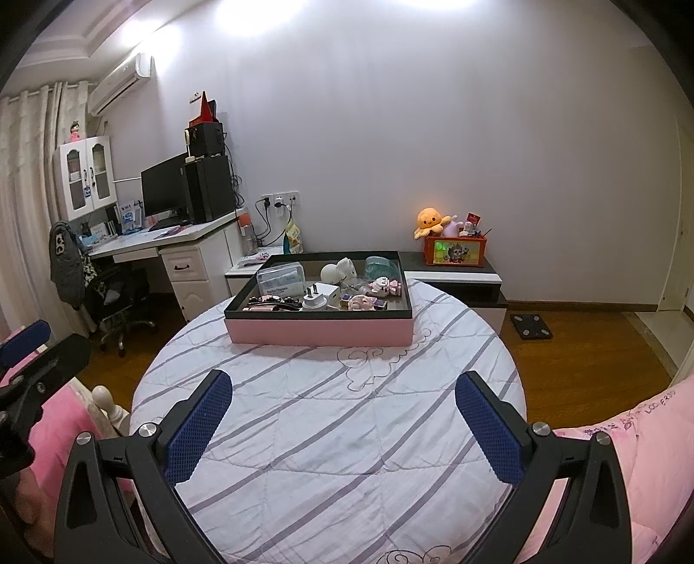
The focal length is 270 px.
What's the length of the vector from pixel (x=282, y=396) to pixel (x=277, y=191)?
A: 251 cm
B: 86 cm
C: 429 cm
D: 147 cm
D
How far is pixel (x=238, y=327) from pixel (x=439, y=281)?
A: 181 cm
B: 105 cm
B
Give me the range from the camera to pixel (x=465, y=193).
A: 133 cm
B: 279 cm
A
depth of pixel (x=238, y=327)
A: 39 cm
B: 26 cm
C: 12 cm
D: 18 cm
A
